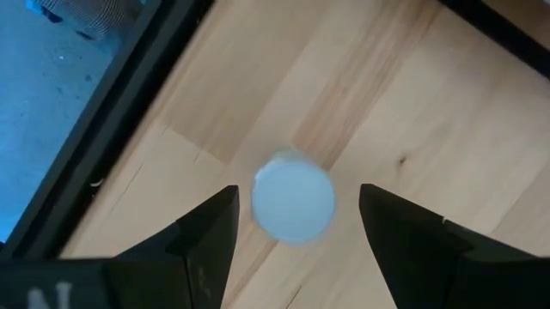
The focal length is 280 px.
| the spot at pixel (518, 85) camera range | 5.6 inches |
| the round white-capped bottle seen at (293, 196) camera range | 3.3 inches |
| the spot at pixel (136, 207) camera range | 6.0 inches |
| the spot at pixel (457, 80) camera range | 5.6 inches |
| the spot at pixel (60, 261) camera range | 1.4 inches |
| the spot at pixel (225, 129) camera range | 5.8 inches |
| measured distance the round white-capped bottle seen at (293, 196) to the spot at pixel (39, 248) | 6.3 inches |
